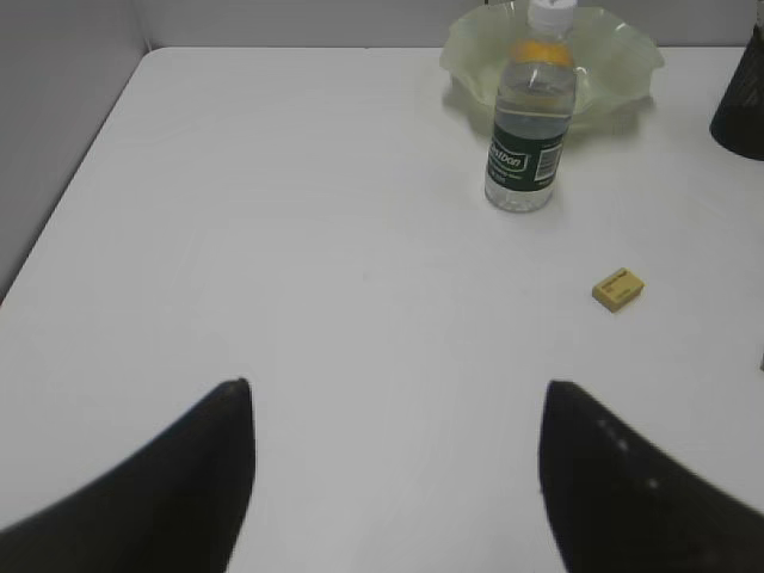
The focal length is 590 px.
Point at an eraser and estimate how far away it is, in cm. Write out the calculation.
Location: (622, 287)
Opposite edges: (608, 277), (628, 303)
Size in pixels = sqrt((628 - 608)^2 + (303 - 277)^2) = 33 px
Physical size: about 2.3 cm
Depth = focal length * physical size / size in pixels = 590 * 2.3 / 33 = 41.1 cm
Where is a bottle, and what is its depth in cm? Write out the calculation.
Location: (537, 88)
Opposite edges: (496, 99), (572, 110)
Size in pixels = sqrt((572 - 496)^2 + (110 - 99)^2) = 77 px
Physical size: about 5.6 cm
Depth = focal length * physical size / size in pixels = 590 * 5.6 / 77 = 42.9 cm
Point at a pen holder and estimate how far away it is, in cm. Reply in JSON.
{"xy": [738, 119], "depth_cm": 54.1}
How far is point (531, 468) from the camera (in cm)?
35.4
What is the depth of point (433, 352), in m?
0.409
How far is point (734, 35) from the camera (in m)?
0.683
